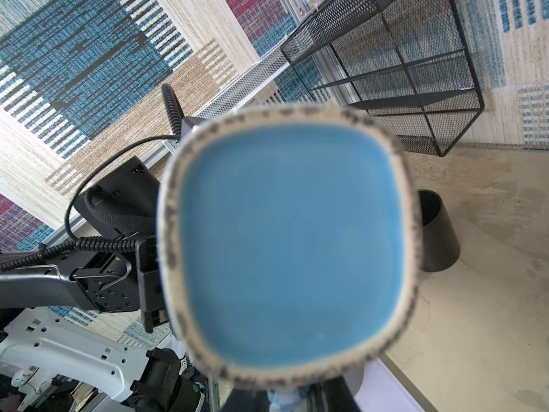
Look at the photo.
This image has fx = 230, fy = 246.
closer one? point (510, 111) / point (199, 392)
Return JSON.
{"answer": "point (510, 111)"}

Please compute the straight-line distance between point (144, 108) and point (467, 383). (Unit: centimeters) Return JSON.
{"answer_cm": 77.2}

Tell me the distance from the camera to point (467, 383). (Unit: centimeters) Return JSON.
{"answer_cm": 25.1}

